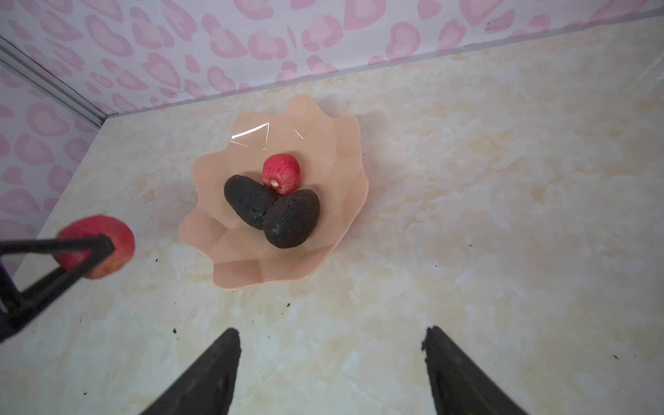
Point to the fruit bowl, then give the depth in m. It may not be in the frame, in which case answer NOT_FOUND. [216, 173], 0.340 metres
